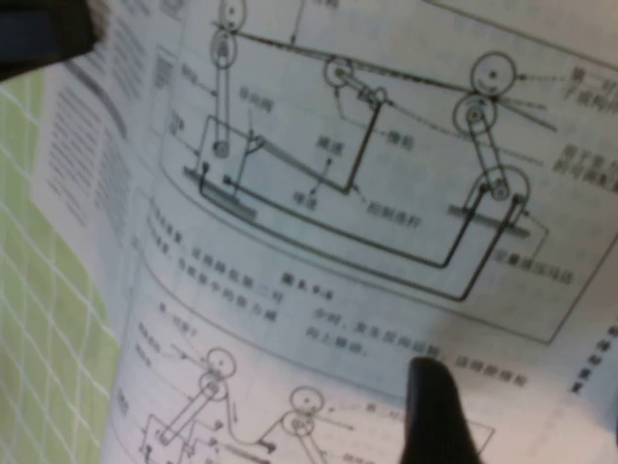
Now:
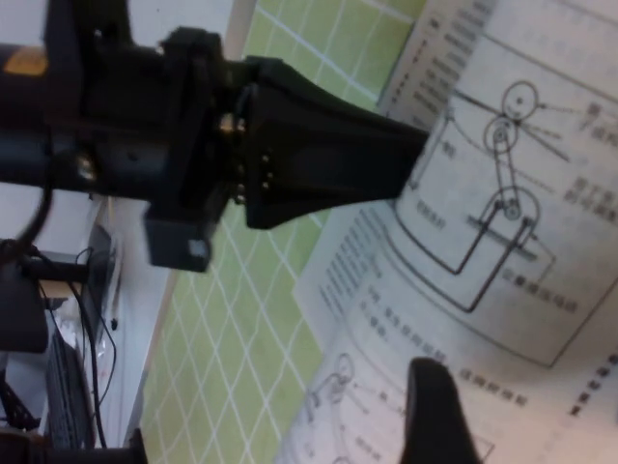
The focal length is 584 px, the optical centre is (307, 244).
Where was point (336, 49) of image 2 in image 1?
out of view
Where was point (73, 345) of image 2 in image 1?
out of view
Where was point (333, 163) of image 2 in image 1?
out of view
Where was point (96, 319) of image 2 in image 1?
out of view
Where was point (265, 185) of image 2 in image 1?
out of view
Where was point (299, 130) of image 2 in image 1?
out of view
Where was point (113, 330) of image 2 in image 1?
out of view
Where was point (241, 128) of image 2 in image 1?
out of view
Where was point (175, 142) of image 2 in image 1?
out of view
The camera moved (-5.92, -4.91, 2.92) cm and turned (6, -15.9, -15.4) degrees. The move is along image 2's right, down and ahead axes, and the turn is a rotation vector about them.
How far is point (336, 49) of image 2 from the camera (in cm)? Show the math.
Match in image 1: out of view, so can't triangulate
Estimated depth ≈ 36.6 cm
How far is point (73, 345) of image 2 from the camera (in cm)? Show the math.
Match in image 1: out of view, so can't triangulate
Estimated depth ≈ 102.3 cm
